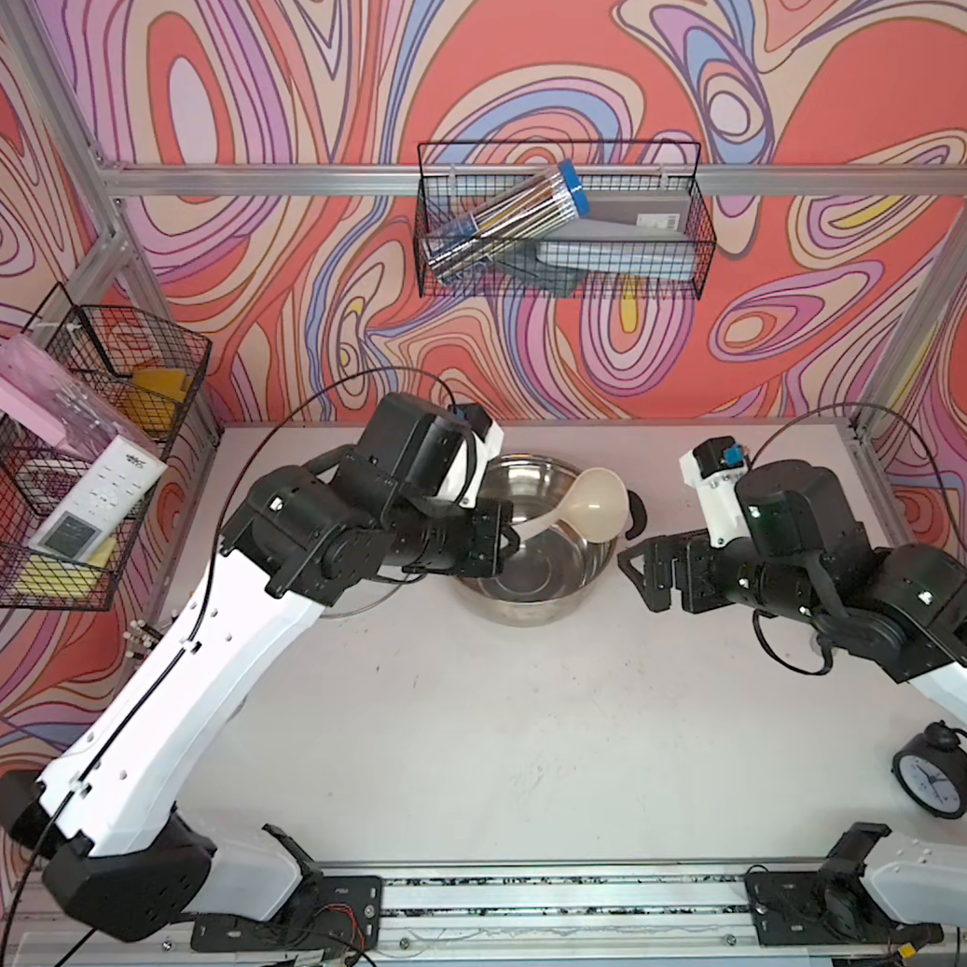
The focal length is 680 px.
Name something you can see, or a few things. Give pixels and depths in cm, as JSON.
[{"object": "yellow object in basket", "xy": [154, 394], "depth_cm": 79.3}, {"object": "white remote control", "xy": [107, 483], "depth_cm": 69.2}, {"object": "pink box in basket", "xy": [50, 393], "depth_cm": 72.9}, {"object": "grey white box in basket", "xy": [647, 231], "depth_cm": 90.1}, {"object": "tube of straws blue cap", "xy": [551, 200], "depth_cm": 78.9}]
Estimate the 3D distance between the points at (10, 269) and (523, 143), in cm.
63.2
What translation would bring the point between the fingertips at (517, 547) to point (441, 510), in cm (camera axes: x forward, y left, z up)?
-11.9, 6.1, 4.0
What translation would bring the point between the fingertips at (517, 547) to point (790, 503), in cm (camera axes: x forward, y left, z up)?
-17.9, -18.8, 4.7
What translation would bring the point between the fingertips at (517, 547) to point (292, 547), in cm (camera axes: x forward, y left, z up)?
-24.7, 13.8, 2.2
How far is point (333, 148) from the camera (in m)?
0.905
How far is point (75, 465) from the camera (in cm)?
70.4
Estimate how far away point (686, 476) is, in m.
0.619
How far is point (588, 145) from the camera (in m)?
0.908
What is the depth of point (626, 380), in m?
1.210
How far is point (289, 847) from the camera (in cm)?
66.1
